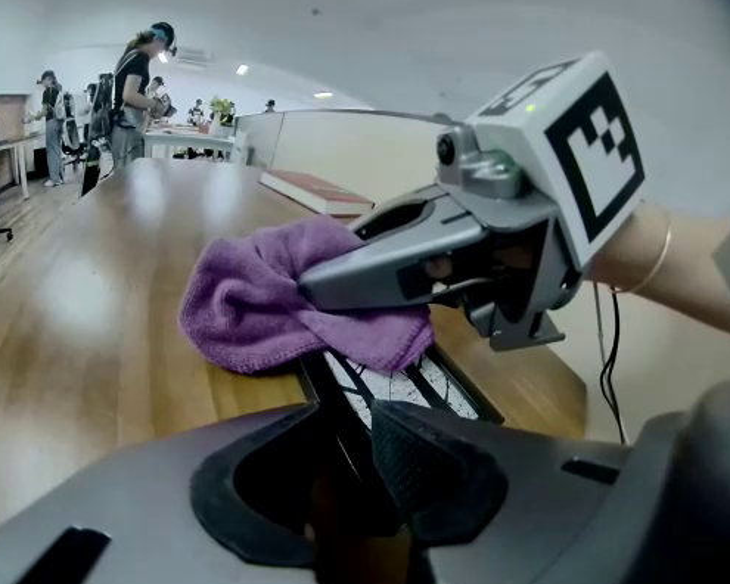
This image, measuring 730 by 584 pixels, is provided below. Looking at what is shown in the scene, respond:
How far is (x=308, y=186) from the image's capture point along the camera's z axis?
0.441m

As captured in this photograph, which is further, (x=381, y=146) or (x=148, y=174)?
(x=381, y=146)

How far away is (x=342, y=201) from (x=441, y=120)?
0.910 feet

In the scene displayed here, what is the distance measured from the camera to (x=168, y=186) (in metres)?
0.289

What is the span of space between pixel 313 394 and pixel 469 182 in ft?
0.445

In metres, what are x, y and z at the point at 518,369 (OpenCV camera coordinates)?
(0.173, 0.085, 0.218)

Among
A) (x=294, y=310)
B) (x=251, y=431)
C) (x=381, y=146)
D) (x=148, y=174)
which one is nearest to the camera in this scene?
(x=251, y=431)

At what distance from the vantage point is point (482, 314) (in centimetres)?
12.9

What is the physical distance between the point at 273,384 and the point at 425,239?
0.358ft

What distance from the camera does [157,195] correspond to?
0.248m

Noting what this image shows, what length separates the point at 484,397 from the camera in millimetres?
150

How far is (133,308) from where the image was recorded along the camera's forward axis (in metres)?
0.103

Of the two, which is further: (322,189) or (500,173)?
(322,189)

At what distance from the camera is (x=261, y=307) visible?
0.377ft

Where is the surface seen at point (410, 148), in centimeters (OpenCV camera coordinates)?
(11.0, -32.8, 45.6)

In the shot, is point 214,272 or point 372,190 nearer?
point 214,272

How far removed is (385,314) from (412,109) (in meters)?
5.998

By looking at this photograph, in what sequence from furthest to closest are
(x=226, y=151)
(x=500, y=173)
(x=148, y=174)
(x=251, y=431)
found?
(x=226, y=151) > (x=148, y=174) > (x=500, y=173) > (x=251, y=431)

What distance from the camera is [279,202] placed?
1.283 feet

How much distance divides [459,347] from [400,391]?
0.107 meters

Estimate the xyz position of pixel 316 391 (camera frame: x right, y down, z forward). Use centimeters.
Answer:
(-2.6, 5.4, 11.2)

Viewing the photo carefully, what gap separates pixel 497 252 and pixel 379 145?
1.823 ft

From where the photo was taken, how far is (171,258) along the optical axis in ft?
0.514
